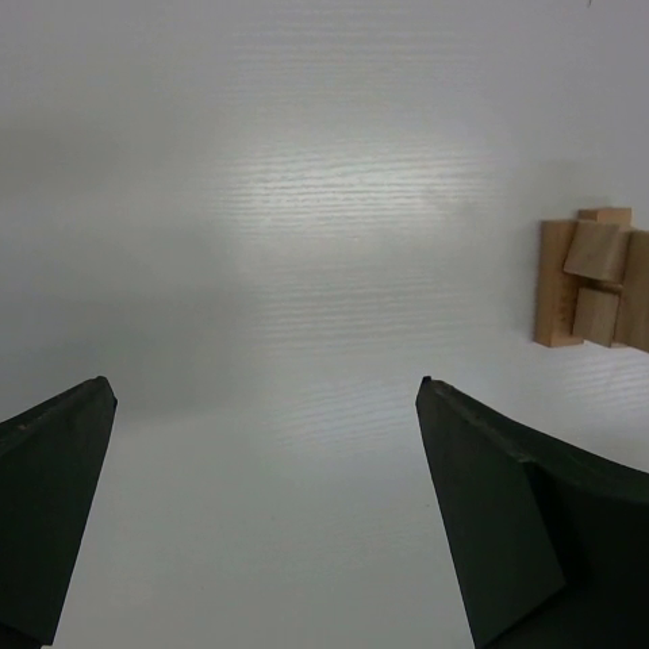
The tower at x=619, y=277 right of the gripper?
Yes
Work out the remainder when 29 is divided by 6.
The remainder is 5
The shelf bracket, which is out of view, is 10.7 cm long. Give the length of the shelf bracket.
The shelf bracket is 10.7 cm long.
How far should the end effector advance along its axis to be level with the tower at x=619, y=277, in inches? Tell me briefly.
4.5 inches.
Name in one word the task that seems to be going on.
Stacking
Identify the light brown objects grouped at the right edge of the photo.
Wooden blocks
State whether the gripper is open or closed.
Open
